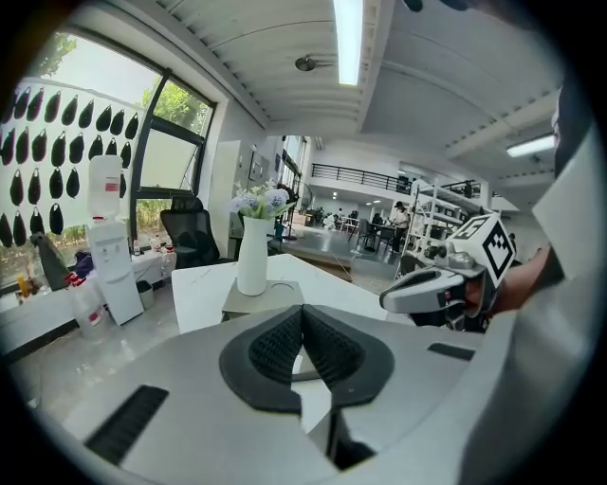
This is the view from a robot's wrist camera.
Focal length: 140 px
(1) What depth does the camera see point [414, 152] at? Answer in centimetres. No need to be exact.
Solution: 202
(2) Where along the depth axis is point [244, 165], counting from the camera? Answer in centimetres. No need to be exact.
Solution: 175
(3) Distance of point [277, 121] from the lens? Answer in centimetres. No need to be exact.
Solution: 254
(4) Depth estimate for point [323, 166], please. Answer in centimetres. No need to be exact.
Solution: 511
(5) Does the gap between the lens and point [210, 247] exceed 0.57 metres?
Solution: Yes
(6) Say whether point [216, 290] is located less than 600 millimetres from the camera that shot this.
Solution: Yes
